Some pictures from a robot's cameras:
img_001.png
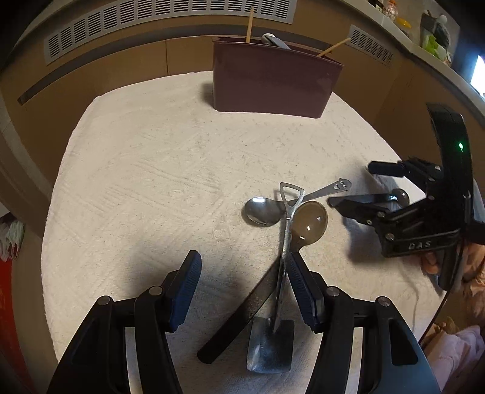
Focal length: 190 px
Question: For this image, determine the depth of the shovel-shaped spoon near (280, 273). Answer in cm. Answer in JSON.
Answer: {"answer_cm": 13.0}

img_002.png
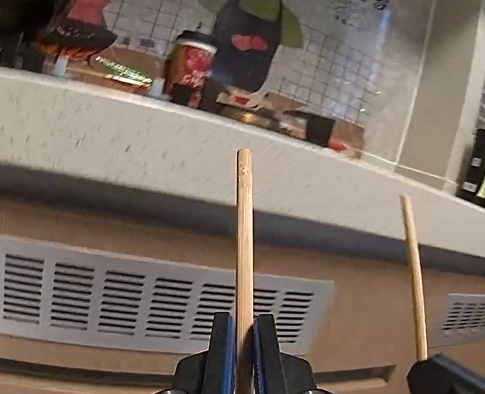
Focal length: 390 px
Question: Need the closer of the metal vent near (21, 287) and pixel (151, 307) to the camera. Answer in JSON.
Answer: {"answer": "metal vent near (21, 287)"}

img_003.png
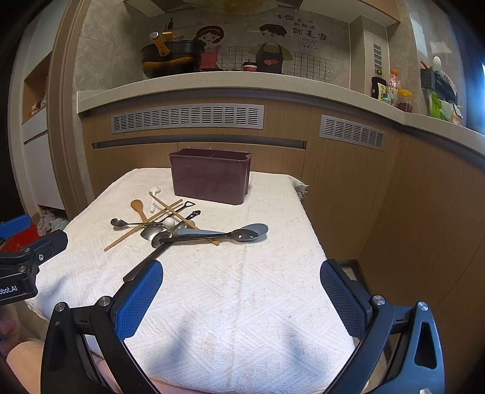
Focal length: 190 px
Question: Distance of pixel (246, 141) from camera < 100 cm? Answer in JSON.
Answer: {"answer": true}

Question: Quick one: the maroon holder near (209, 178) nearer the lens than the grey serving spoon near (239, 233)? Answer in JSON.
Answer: {"answer": false}

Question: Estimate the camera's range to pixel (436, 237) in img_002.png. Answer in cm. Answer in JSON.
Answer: {"answer_cm": 34.3}

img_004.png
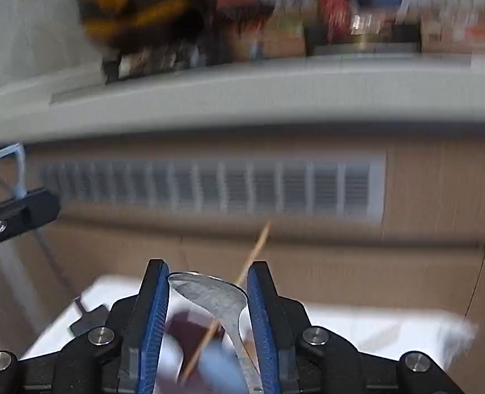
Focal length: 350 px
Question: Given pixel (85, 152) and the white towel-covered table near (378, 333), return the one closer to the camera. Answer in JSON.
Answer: {"answer": "white towel-covered table near (378, 333)"}

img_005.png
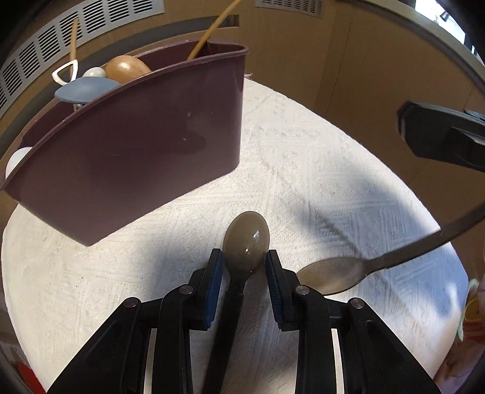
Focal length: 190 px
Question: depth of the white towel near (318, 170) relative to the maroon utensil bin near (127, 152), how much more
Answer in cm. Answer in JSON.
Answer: {"answer_cm": 8.0}

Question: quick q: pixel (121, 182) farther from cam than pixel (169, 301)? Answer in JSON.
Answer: {"answer": true}

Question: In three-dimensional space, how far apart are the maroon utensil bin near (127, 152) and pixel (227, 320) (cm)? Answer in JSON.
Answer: {"answer_cm": 12.3}

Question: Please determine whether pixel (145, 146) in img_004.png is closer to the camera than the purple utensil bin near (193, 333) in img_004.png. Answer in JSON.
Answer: {"answer": false}

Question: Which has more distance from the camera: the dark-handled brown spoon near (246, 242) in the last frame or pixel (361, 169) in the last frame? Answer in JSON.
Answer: {"answer": "pixel (361, 169) in the last frame"}

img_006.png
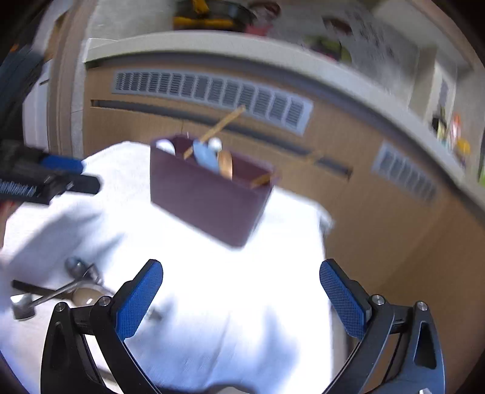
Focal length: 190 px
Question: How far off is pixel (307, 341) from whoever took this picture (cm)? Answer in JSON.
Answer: {"answer_cm": 16.7}

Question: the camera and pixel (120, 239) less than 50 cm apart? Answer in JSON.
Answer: {"answer": true}

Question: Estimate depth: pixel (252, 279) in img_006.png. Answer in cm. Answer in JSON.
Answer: {"answer_cm": 22.7}

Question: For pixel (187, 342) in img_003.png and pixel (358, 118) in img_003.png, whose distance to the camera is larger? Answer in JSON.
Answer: {"answer": "pixel (358, 118) in img_003.png"}

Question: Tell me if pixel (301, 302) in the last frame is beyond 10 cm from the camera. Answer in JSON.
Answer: {"answer": true}

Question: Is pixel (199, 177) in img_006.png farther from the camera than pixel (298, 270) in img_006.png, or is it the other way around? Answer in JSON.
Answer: {"answer": "pixel (298, 270) in img_006.png"}

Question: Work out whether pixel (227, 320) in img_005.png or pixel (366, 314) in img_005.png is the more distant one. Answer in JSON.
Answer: {"answer": "pixel (227, 320) in img_005.png"}

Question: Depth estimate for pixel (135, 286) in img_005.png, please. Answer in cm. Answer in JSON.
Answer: {"answer_cm": 11.3}

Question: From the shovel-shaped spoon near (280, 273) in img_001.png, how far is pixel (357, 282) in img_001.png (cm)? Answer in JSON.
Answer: {"answer_cm": 7.4}

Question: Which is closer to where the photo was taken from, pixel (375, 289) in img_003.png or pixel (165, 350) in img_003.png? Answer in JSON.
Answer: {"answer": "pixel (165, 350) in img_003.png"}

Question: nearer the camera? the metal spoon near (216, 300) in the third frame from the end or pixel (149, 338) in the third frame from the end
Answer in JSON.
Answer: {"answer": "pixel (149, 338) in the third frame from the end"}

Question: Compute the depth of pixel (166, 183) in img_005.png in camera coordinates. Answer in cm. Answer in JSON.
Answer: {"answer_cm": 13.2}

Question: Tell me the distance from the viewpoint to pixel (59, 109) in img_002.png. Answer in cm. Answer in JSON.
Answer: {"answer_cm": 20.1}

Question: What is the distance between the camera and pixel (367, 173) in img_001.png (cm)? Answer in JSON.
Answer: {"answer_cm": 21.1}

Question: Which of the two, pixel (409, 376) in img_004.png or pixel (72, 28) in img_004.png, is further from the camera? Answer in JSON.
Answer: {"answer": "pixel (72, 28) in img_004.png"}

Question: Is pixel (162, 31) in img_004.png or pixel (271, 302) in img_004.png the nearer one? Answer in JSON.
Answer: {"answer": "pixel (271, 302) in img_004.png"}

